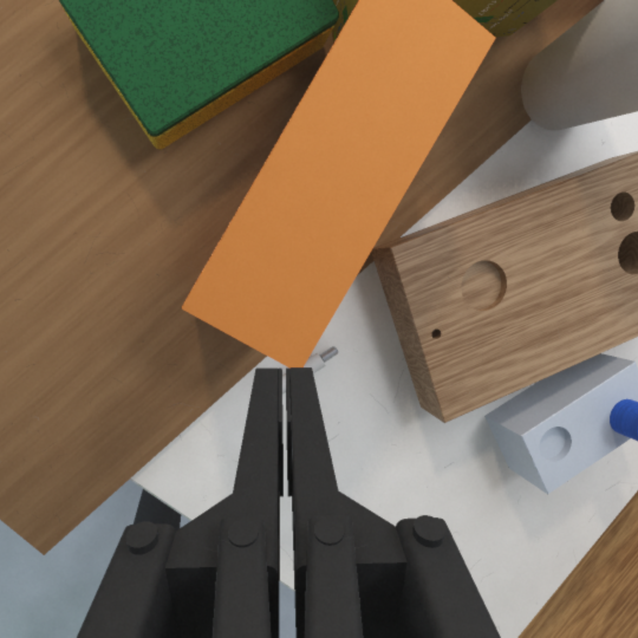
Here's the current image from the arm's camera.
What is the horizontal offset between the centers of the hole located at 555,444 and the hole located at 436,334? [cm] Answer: 10
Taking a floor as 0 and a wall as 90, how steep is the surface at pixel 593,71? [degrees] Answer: 84
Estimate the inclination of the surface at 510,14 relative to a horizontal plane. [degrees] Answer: 90
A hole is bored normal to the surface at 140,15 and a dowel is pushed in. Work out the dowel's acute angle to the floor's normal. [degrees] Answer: 0
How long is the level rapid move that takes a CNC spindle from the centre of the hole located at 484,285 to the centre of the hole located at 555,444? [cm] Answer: 11
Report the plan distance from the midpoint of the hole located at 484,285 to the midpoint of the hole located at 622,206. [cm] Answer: 10
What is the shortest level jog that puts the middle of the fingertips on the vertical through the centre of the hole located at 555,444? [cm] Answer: 19
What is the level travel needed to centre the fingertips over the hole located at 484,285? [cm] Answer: 13
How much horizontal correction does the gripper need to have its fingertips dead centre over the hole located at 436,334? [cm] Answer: 10
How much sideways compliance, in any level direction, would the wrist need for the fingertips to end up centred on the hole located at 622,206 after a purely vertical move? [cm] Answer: 23
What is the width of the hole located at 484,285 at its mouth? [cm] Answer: 3
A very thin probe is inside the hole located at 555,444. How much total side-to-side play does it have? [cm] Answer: 2
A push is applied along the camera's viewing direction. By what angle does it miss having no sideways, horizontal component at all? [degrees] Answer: 16
